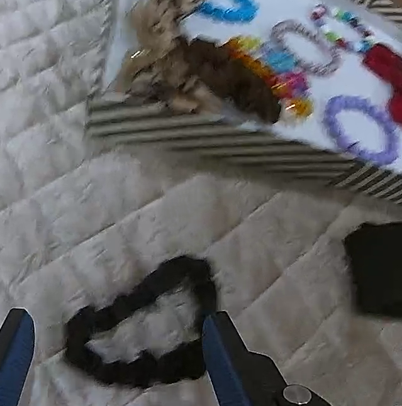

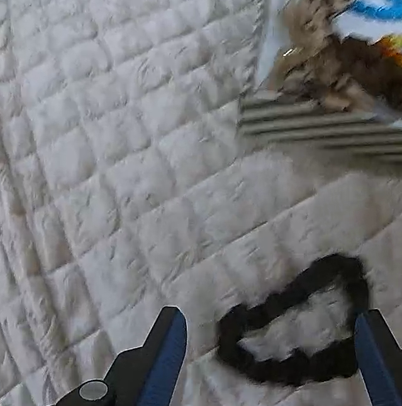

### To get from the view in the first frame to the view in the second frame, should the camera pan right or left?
left

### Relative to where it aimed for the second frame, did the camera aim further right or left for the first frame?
right

